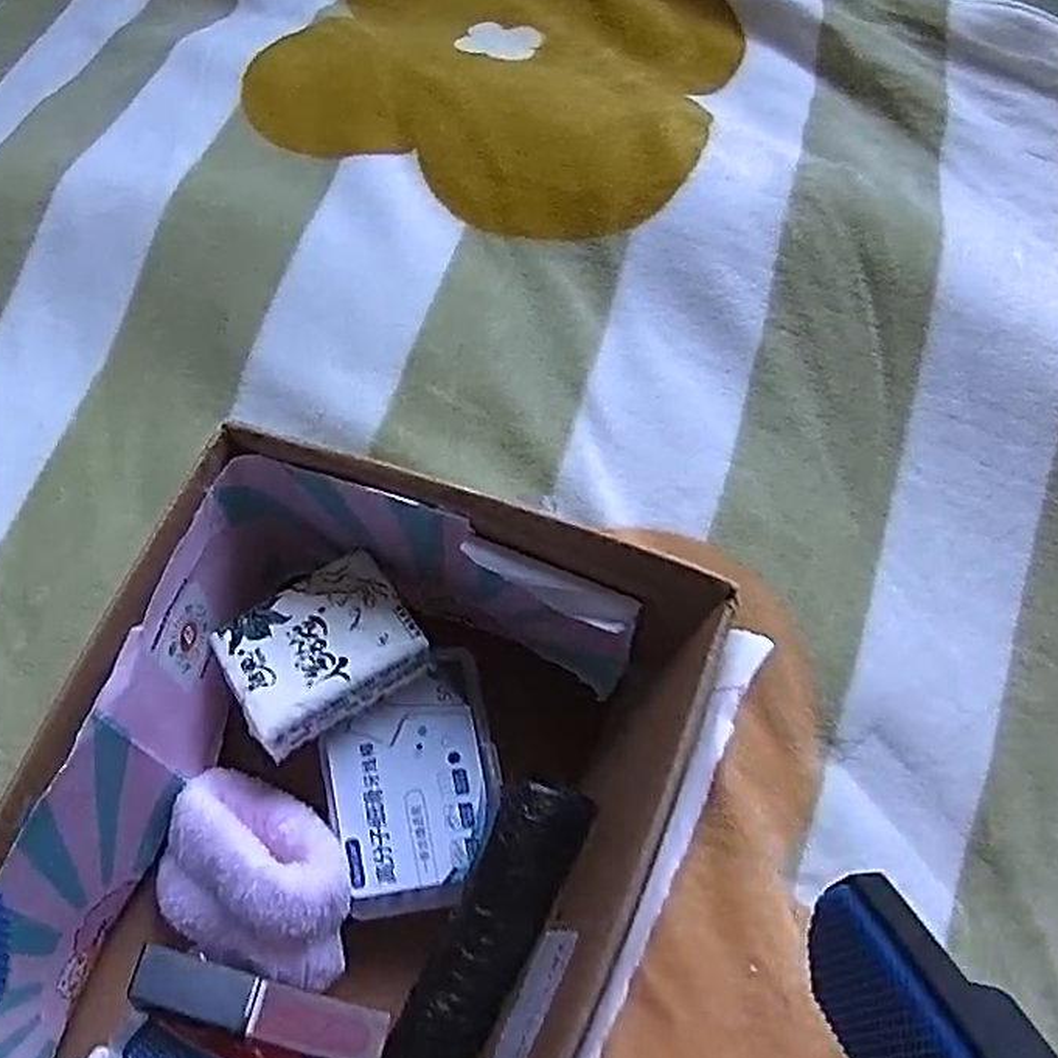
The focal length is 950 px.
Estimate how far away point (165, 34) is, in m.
0.49
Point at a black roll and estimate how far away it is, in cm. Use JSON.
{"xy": [473, 1029], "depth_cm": 25.8}
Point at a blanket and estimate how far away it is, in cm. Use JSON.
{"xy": [1024, 485], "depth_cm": 32.0}
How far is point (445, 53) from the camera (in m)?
0.42
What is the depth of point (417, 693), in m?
0.31
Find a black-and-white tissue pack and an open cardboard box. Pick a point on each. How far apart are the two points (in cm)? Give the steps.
Black-and-white tissue pack: at (320, 651), depth ≈ 29.8 cm
Open cardboard box: at (651, 734), depth ≈ 26.2 cm
Difference across the image ≈ 9.9 cm
Depth difference = 29.8 − 26.2 = 3.6 cm
Total distance = √(difference across the image² + depth difference²) = √(9.9² + 3.6²) = 10.5 cm
